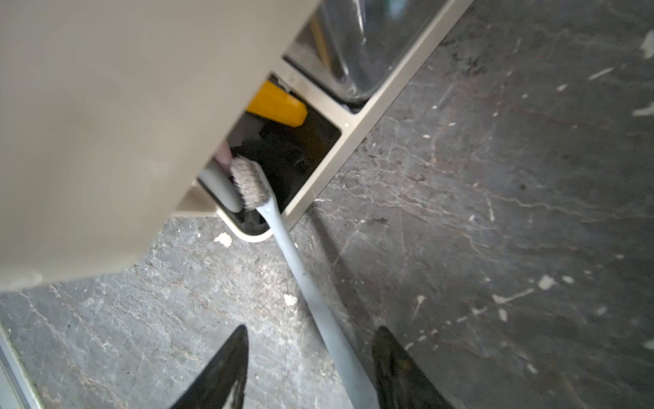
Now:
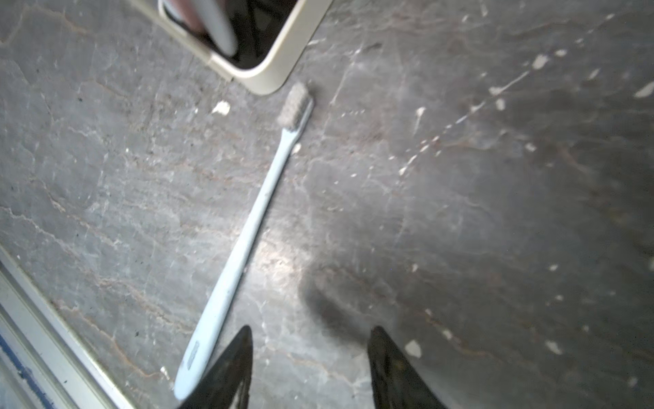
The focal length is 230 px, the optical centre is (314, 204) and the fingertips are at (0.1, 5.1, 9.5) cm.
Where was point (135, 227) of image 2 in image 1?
[126, 334]
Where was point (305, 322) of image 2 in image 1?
out of view
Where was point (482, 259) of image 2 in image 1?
out of view
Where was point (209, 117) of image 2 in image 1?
[211, 245]
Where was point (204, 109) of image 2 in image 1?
[206, 236]
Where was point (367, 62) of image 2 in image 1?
[370, 234]
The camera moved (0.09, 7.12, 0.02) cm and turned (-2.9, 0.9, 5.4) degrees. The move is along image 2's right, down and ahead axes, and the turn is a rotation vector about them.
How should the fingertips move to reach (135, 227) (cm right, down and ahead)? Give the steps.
In image 1: (126, 334)
Lens distortion: small
Corrected for the turn = (126, 334) rotated by (2.9, -0.9, -5.4) degrees = (138, 337)
Disparity in y = 337 - 227 = 110 px
Pixels from centre = 337 - 204 = 133 px
Depth = (focal length * move down - pixels from centre * move ahead) / disparity = (230 * 7.12 - 133 * 0.02) / 110 = (1637.6 - 2.66) / 110 = 1634.94 / 110 = 14.9 cm
Right of the camera = (x - centre x) * depth / focal length = (135 - 314) * 14.9 / 230 = -11.6 cm
Down from the camera = (y - centre y) * depth / focal length = (227 - 204) * 14.9 / 230 = 1.5 cm
From the fingertips = (right, down, depth) - fingertips = (-11.6, 1.5, 14.9) - (0.1, 5.1, 9.5) = (-11.7, -3.6, 5.4) cm
Between the fingers? no
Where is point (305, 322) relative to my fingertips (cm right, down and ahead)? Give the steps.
In image 1: out of view, so can't triangulate
Depth ~ 12.5 cm
Right of the camera ~ -0.5 cm
Down from the camera ~ 6.0 cm
From the fingertips = (right, down, depth) - fingertips = (-0.5, 6.0, 12.5) - (0.1, 5.1, 9.5) = (-0.6, 0.9, 3.0) cm
Between the fingers? no
